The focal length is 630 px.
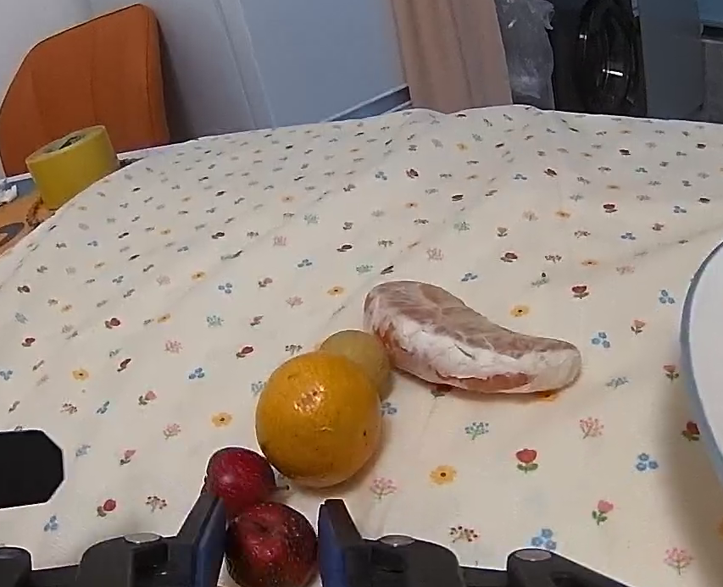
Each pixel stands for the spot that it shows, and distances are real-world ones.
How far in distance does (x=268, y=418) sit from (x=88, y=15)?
1.34m

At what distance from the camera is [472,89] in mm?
1228

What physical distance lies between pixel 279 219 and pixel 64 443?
0.19 meters

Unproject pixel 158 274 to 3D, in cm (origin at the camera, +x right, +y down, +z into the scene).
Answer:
(-11.0, -1.2, 33.3)

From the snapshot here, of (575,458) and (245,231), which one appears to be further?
(245,231)

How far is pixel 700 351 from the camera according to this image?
153 mm

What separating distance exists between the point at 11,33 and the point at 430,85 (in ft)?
2.88

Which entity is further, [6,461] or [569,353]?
[569,353]

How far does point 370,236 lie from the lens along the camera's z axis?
0.33 meters

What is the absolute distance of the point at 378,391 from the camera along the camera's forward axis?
0.21 m

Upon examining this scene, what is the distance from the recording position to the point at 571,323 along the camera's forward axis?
9.06 inches

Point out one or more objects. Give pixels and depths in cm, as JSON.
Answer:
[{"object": "big orange", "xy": [319, 419], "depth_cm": 17.3}, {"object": "peeled pomelo wedge", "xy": [472, 340], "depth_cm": 20.7}, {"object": "floral tablecloth", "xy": [336, 225], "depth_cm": 34.1}, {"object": "dark red plum", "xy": [272, 549], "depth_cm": 12.9}]

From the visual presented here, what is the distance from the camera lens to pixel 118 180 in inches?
18.50

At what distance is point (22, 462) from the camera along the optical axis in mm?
125

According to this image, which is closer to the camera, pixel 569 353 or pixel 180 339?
pixel 569 353

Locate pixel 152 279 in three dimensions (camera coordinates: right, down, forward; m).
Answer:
(-0.112, -0.009, 0.328)

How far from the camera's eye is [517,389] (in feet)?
0.66
